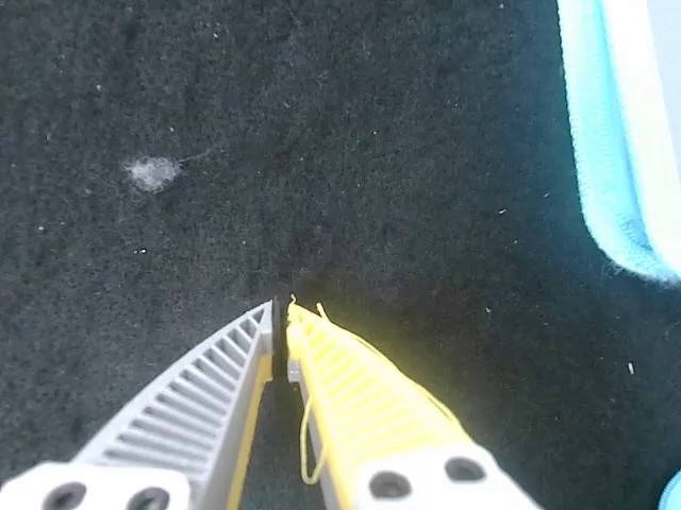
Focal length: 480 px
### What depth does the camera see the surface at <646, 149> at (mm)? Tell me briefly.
Somewhere near 150 mm.

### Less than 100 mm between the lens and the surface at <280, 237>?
No.

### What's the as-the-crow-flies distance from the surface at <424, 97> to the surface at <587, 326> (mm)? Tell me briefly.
The distance is about 90 mm.

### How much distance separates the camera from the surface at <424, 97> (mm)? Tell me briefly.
160 mm or so.

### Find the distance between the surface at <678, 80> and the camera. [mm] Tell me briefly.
Around 154 mm.

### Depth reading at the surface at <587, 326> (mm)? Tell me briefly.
Roughly 153 mm from the viewpoint.

